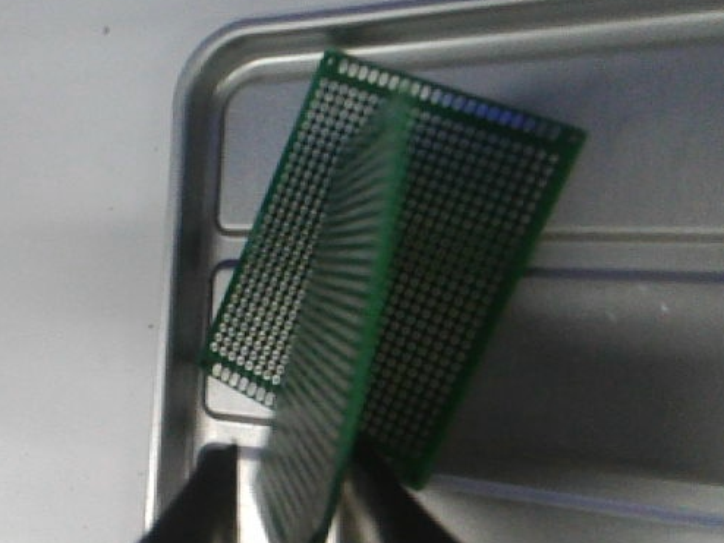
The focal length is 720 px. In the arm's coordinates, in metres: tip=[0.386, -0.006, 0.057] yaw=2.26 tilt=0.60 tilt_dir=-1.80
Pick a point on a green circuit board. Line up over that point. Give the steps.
Green circuit board: at (343, 363)
Spot straight below the gripper: (291, 498)
Offset right in the image ≈ 0.011 m
Offset up in the image ≈ 0.022 m
Image right, in the arm's axes = (cos(yaw), sin(yaw)) = (cos(2.26), sin(2.26)) = (-0.636, 0.772)
Image up, in the arm's axes = (-sin(yaw), cos(yaw)) = (-0.772, -0.636)
Move = offset right × image right + offset up × image up = 0.011 × (-0.636, 0.772) + 0.022 × (-0.772, -0.636) = (-0.024, -0.005) m
New position = tip + move = (0.386, -0.006) + (-0.024, -0.005) = (0.362, -0.011) m
Length of the move = √((-0.024)² + (-0.005)²) = 0.025 m
Lined up before moving (within 0.02 m)? 0.025 ≥ 0.02, so no
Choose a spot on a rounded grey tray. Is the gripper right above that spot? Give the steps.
Rounded grey tray: at (192, 142)
Spot straight below the gripper: (291, 498)
Offset right in the image ≈ -0.041 m
Offset up in the image ≈ 0.078 m
Image right, in the arm's axes = (cos(yaw), sin(yaw)) = (cos(2.26), sin(2.26)) = (-0.636, 0.772)
Image up, in the arm's axes = (-sin(yaw), cos(yaw)) = (-0.772, -0.636)
Move = offset right × image right + offset up × image up = -0.041 × (-0.636, 0.772) + 0.078 × (-0.772, -0.636) = (-0.034, -0.081) m
New position = tip + move = (0.386, -0.006) + (-0.034, -0.081) = (0.352, -0.087) m
Length of the move = √((-0.034)² + (-0.081)²) = 0.088 m
Lined up (within 0.02 m)? 0.088 ≥ 0.02, so no
